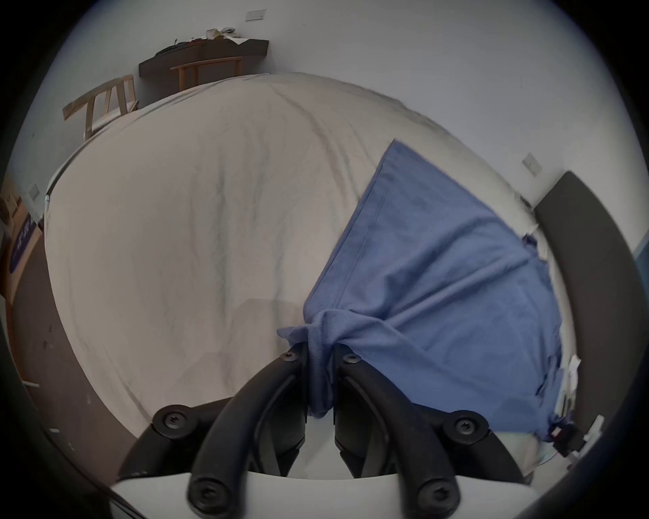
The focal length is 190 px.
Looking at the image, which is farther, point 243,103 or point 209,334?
point 243,103

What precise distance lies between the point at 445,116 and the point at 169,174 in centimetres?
137.3

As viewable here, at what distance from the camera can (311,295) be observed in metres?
0.15

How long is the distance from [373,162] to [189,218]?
278 mm

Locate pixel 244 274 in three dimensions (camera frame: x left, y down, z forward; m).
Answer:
(0.065, 0.011, 0.146)

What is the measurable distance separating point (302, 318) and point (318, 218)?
0.334ft

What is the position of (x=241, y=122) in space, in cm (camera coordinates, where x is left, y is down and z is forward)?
(15.5, -25.9, 27.8)

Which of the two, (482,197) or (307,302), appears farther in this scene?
(482,197)

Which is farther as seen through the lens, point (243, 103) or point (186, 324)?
point (243, 103)

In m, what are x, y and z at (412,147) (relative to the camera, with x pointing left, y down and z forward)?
(-0.226, -0.291, 0.409)

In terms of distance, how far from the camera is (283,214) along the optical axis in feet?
0.60

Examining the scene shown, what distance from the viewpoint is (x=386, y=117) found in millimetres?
538

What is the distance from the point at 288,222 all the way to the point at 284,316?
89 mm

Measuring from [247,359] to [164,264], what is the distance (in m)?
0.11

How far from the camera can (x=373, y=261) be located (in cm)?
18.4

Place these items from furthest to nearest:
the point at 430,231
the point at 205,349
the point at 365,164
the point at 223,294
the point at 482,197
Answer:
1. the point at 482,197
2. the point at 365,164
3. the point at 430,231
4. the point at 223,294
5. the point at 205,349

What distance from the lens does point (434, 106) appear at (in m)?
0.79

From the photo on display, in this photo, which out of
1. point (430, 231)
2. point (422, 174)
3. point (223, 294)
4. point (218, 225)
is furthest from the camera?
point (422, 174)

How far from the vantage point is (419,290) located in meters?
0.18

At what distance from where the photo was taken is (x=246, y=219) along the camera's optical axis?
0.558 feet

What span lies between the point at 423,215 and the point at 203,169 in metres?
0.30

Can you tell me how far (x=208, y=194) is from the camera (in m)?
0.17

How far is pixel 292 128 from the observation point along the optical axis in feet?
0.96
